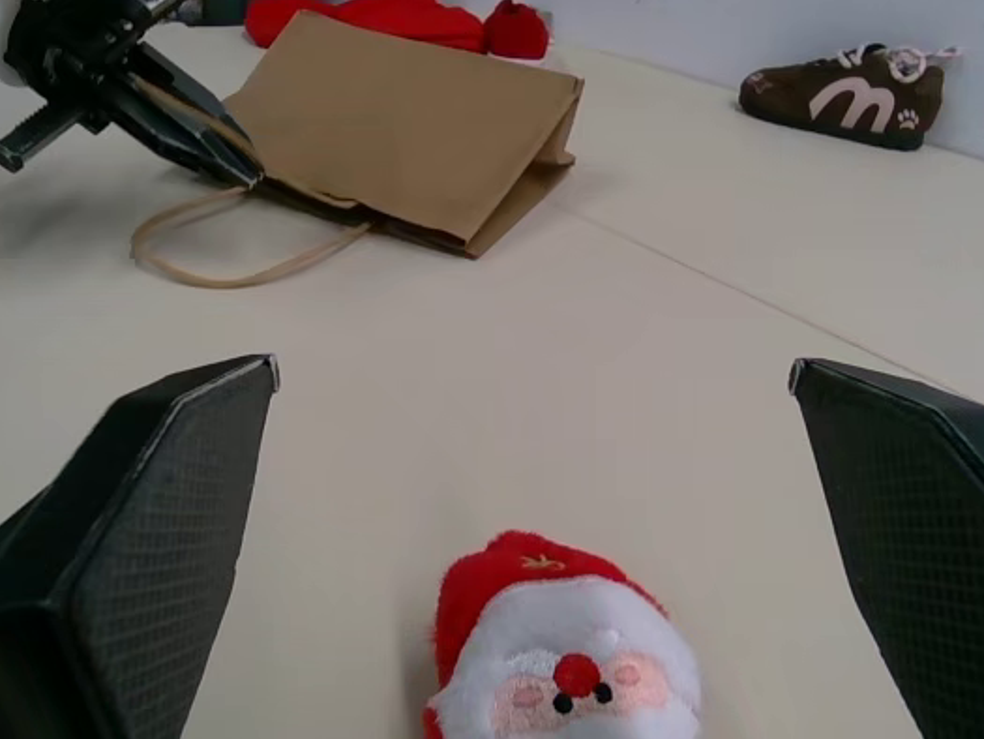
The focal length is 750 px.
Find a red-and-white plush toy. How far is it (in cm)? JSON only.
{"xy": [566, 700], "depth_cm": 13.5}
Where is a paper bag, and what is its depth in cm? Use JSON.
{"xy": [450, 179], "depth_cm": 37.5}
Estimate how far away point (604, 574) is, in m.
0.160
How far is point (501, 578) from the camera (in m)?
0.160
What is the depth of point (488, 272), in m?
0.349
